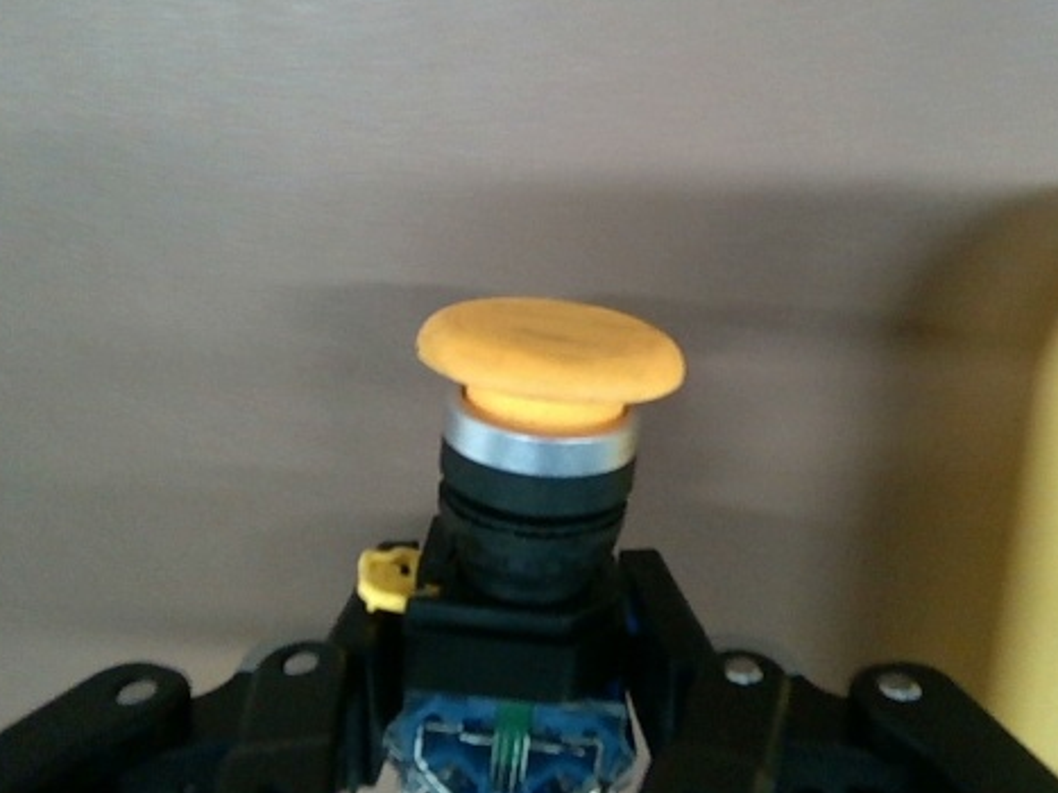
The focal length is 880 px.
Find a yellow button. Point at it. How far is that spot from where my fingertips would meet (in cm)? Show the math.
Where the fingertips would meet: at (530, 596), depth ≈ 16.4 cm
Yellow button: at (544, 365), depth ≈ 12.4 cm
Ahead = object depth − fingertip depth = 12.4 − 16.4 = -4.0 cm
Right of the fingertips ≈ 0.5 cm
Down from the fingertips ≈ -4.7 cm
Distance = √(ahead² + right² + down²) = √((-4.0)² + 0.5² + (-4.7)²) = 6.2 cm
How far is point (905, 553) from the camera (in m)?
0.183
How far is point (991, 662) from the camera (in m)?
0.187
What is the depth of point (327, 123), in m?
0.167
